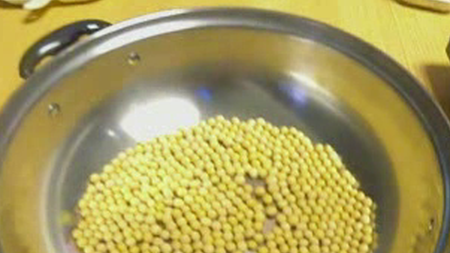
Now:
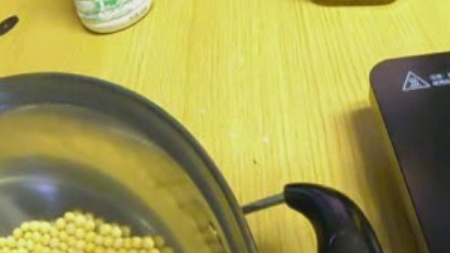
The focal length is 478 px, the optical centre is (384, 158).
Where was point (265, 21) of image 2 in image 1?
[366, 7]
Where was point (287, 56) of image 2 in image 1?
[384, 29]
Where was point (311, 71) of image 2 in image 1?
[399, 42]
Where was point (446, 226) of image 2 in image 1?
out of view
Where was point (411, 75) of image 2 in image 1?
out of view
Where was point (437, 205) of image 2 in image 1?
out of view
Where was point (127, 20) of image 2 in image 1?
out of view
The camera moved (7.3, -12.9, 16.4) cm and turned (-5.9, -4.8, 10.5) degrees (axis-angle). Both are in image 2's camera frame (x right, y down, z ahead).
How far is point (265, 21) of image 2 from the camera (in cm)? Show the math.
In image 1: (366, 7)
Lens distortion: too large to triangulate
Depth ~ 33.6 cm
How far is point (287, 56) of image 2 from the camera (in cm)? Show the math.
In image 1: (384, 29)
Lens distortion: too large to triangulate
Depth ~ 31.3 cm
